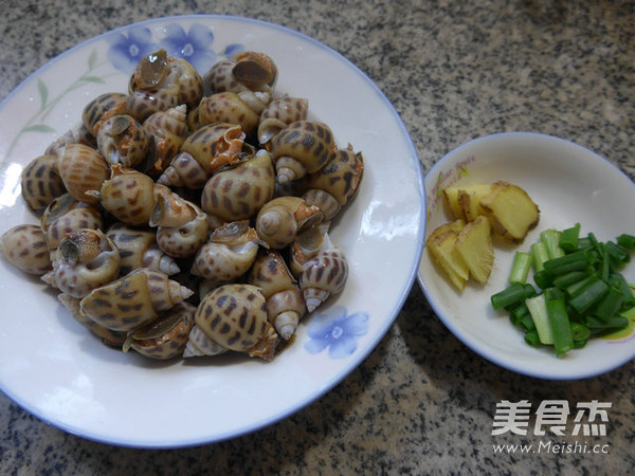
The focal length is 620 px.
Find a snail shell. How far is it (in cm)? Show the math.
Pixel: (133, 299)
Endpoints: (83, 312), (191, 290)
Span in the image = √((191 − 83)² + (312 − 290)²) = 110 px
Actual span ≈ 4.6 cm
Depth = focal length × actual span ÷ span in the image = 620 × 4.6 ÷ 110 = 25.9 cm
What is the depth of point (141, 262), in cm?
28.2
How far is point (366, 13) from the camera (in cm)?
43.4
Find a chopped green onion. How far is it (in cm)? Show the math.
Pixel: (559, 321)
Endpoints: (551, 288), (565, 352)
Span in the image = √((565 − 551)² + (352 − 288)²) = 66 px
Actual span ≈ 3.3 cm
Depth = focal length × actual span ÷ span in the image = 620 × 3.3 ÷ 66 = 31.0 cm
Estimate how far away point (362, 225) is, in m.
0.30
